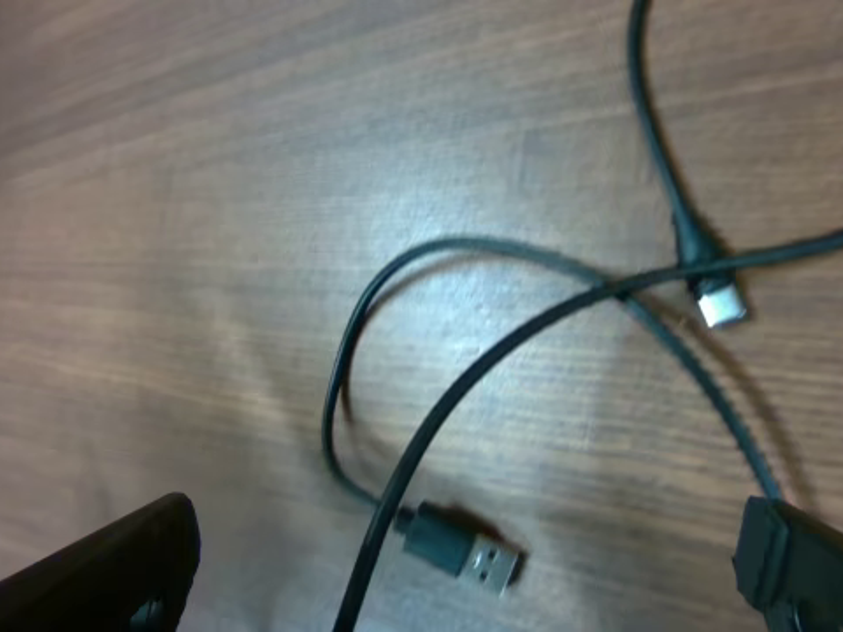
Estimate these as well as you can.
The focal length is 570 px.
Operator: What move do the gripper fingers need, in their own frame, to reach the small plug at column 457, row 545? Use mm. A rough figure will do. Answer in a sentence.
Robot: The small plug at column 457, row 545 is 5 mm to the left, 46 mm down and 39 mm forward.
